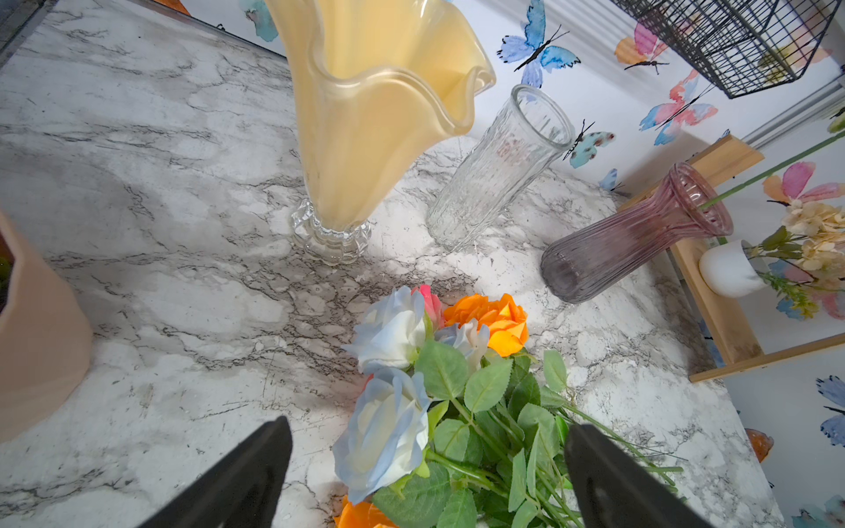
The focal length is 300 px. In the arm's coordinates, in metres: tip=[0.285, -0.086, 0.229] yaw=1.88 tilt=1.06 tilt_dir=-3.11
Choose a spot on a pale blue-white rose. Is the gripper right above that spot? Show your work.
Pale blue-white rose: pixel (383, 441)
Spot straight below the gripper: (345, 445)
Offset right in the picture ≈ 0.017 m
Offset up in the picture ≈ 0.002 m
Picture right, in the arm's axes = (cos(yaw), sin(yaw)) = (cos(1.88), sin(1.88)) = (-0.304, 0.953)
Picture up, in the arm's axes = (-sin(yaw), cos(yaw)) = (-0.953, -0.304)
Move = offset right * picture right + offset up * picture up = 0.017 * (-0.304, 0.953) + 0.002 * (-0.953, -0.304) = (-0.007, 0.016) m
New position = tip + move = (0.285, -0.086) + (-0.007, 0.016) = (0.278, -0.070) m
Length of the move = sqrt((-0.007)^2 + 0.016^2) = 0.017 m
Lined up (within 0.02 m)? 0.017 < 0.02, so yes
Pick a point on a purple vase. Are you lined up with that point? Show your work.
Purple vase: pixel (603, 251)
Spot straight below the gripper: (345, 445)
Offset right in the picture ≈ 0.314 m
Offset up in the picture ≈ 0.215 m
Picture right, in the arm's axes = (cos(yaw), sin(yaw)) = (cos(1.88), sin(1.88)) = (-0.304, 0.953)
Picture up, in the arm's axes = (-sin(yaw), cos(yaw)) = (-0.953, -0.304)
Move = offset right * picture right + offset up * picture up = 0.314 * (-0.304, 0.953) + 0.215 * (-0.953, -0.304) = (-0.300, 0.234) m
New position = tip + move = (0.285, -0.086) + (-0.300, 0.234) = (-0.015, 0.148) m
Length of the move = sqrt((-0.300)^2 + 0.234^2) = 0.380 m
Lined up (within 0.02 m)? 0.380 >= 0.02, so no
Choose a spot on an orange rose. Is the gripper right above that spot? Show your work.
Orange rose: pixel (503, 316)
Spot straight below the gripper: (345, 445)
Offset right in the picture ≈ 0.142 m
Offset up in the picture ≈ 0.106 m
Picture right, in the arm's axes = (cos(yaw), sin(yaw)) = (cos(1.88), sin(1.88)) = (-0.304, 0.953)
Picture up, in the arm's axes = (-sin(yaw), cos(yaw)) = (-0.953, -0.304)
Move = offset right * picture right + offset up * picture up = 0.142 * (-0.304, 0.953) + 0.106 * (-0.953, -0.304) = (-0.144, 0.103) m
New position = tip + move = (0.285, -0.086) + (-0.144, 0.103) = (0.141, 0.017) m
Length of the move = sqrt((-0.144)^2 + 0.103^2) = 0.177 m
Lined up (within 0.02 m)? 0.177 >= 0.02, so no
